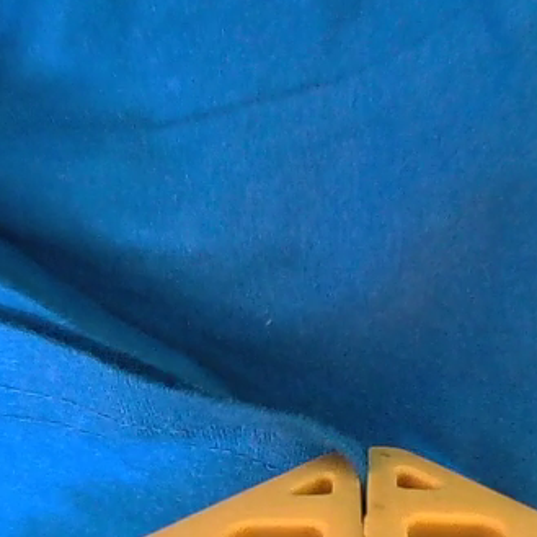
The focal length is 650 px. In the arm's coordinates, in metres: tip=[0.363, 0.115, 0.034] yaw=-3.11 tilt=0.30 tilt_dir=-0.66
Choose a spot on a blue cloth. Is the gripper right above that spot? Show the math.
Blue cloth: at (247, 106)
Spot straight below the gripper: (381, 439)
Offset right in the picture ≈ -0.020 m
Offset up in the picture ≈ 0.054 m
Picture right, in the arm's axes = (cos(yaw), sin(yaw)) = (cos(-3.11), sin(-3.11)) = (-1.000, -0.032)
Picture up, in the arm's axes = (-sin(yaw), cos(yaw)) = (0.032, -1.000)
Move = offset right × picture right + offset up × picture up = -0.020 × (-1.000, -0.032) + 0.054 × (0.032, -1.000) = (0.022, -0.053) m
Goal = tip + move = (0.363, 0.115) + (0.022, -0.053) = (0.385, 0.062) m
Length of the move = √(0.022² + (-0.053)²) = 0.057 m
Lined up (within 0.02 m)? 0.057 ≥ 0.02, so no
